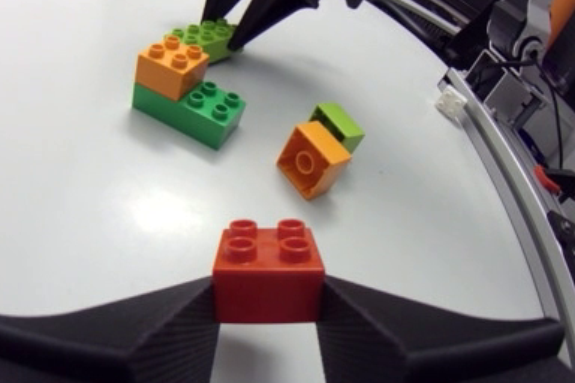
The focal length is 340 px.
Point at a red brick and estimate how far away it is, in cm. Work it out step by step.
Pixel: (270, 267)
Opposite edges: (213, 273), (323, 270)
Apparent size = √((323 − 213)² + (273 − 270)²) = 110 px
Real size ≈ 3.2 cm
Depth = focal length × real size ÷ apparent size = 340 × 3.2 ÷ 110 = 9.9 cm
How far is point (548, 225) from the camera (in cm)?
22.9
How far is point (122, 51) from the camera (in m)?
0.231
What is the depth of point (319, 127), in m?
0.191
